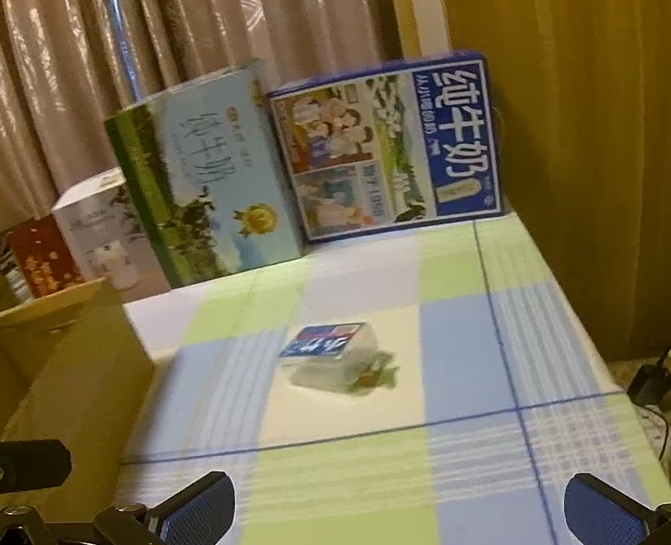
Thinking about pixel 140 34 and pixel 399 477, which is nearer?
pixel 399 477

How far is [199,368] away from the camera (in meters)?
0.545

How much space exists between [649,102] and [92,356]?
846 mm

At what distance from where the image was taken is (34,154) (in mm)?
1526

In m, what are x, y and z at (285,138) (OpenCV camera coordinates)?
(-0.069, -0.180, 0.663)

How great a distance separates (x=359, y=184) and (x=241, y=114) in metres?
0.186

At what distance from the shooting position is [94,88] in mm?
1458

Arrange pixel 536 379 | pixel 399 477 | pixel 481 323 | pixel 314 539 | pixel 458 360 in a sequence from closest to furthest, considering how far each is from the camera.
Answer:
1. pixel 314 539
2. pixel 399 477
3. pixel 536 379
4. pixel 458 360
5. pixel 481 323

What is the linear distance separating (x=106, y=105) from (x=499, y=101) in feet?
4.298

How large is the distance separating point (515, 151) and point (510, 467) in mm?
540

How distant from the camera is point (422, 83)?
0.602 metres

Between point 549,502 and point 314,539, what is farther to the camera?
point 314,539

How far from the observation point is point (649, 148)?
28.00 inches

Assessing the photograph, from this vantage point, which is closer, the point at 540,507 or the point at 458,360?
the point at 540,507

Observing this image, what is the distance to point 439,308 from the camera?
525mm

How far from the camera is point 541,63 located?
663mm

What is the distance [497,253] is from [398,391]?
0.246 m

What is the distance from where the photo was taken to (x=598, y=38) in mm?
635

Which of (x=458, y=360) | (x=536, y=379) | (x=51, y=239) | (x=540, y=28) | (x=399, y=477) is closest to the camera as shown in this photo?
(x=399, y=477)

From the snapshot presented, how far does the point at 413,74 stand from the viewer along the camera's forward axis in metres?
0.598

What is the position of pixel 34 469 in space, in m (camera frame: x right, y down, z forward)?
(-0.120, 0.070, 0.161)

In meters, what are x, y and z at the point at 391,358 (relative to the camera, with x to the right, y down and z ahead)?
(0.054, 0.081, 0.475)

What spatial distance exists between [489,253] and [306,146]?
0.277 metres
